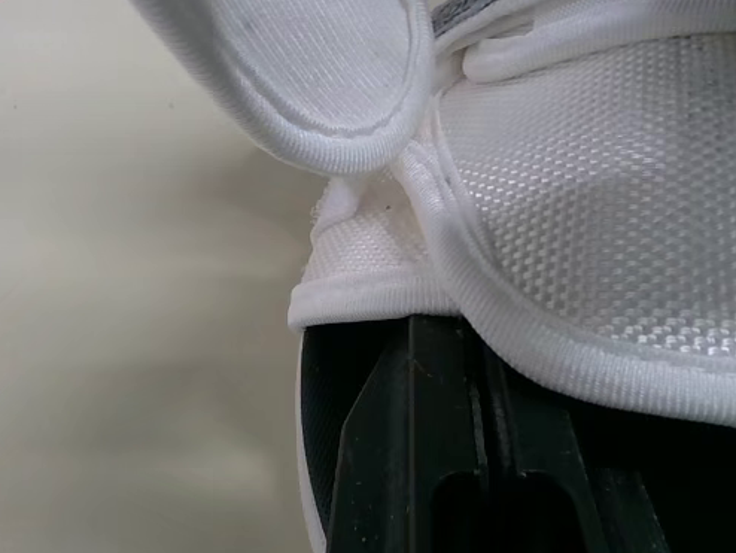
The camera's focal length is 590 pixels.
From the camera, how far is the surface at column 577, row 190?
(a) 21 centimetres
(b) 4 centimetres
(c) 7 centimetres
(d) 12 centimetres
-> (c)
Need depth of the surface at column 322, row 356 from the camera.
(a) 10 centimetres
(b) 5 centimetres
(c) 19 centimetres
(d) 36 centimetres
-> (a)
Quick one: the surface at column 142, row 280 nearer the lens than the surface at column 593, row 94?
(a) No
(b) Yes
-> (a)
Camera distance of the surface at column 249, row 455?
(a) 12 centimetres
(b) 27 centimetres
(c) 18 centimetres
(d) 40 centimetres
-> (a)
